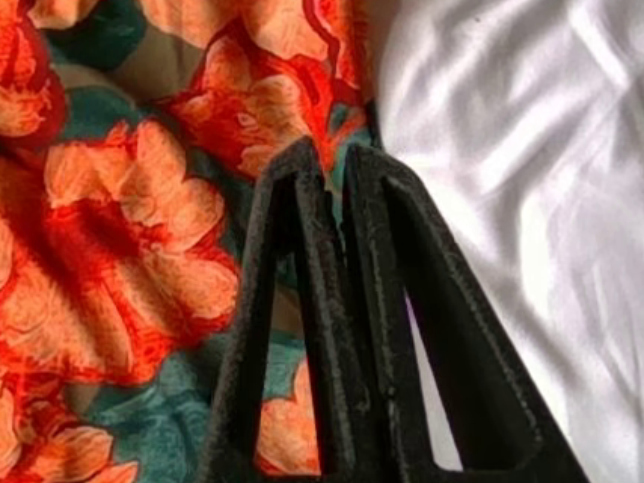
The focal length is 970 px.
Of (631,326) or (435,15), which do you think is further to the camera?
(435,15)

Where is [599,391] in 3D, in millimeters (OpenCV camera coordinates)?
(82, 44, 293)

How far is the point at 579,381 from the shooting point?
29.5 centimetres

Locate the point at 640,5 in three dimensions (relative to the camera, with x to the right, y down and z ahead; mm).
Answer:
(121, -91, 374)

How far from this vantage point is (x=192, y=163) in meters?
0.323

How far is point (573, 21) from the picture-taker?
36.8 cm

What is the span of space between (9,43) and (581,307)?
0.218 m

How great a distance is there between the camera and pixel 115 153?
0.328 meters

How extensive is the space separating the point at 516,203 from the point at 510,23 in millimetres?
78

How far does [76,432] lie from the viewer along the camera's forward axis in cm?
28.4

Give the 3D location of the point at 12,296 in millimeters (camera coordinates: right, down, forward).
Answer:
(-98, 17, 301)

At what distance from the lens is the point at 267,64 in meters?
0.363

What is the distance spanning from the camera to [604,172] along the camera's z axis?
0.334 m

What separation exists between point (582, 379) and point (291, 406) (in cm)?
8.8

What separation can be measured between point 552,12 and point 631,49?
0.104 feet

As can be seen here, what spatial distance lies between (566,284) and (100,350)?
0.484ft

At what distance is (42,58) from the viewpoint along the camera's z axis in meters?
0.336

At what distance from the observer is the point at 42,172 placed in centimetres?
32.9

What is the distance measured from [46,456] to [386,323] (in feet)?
0.699
